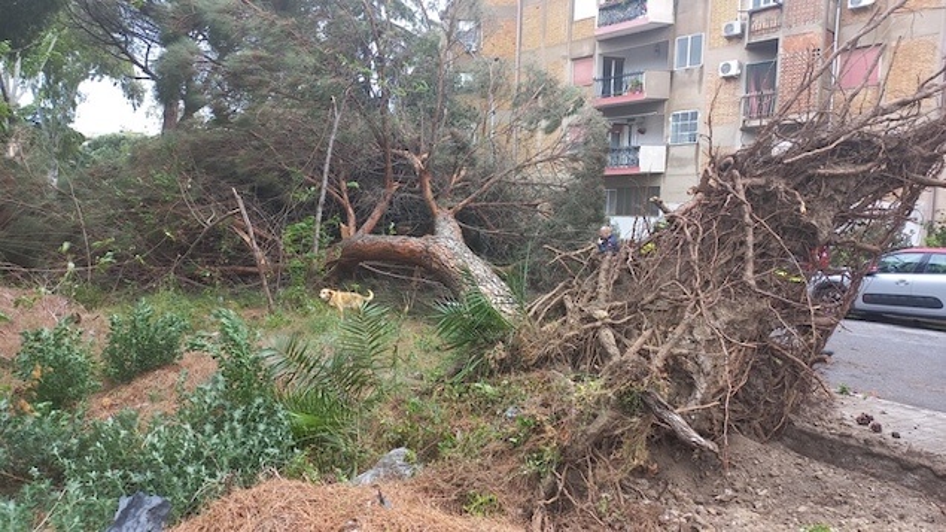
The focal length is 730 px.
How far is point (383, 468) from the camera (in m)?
4.17
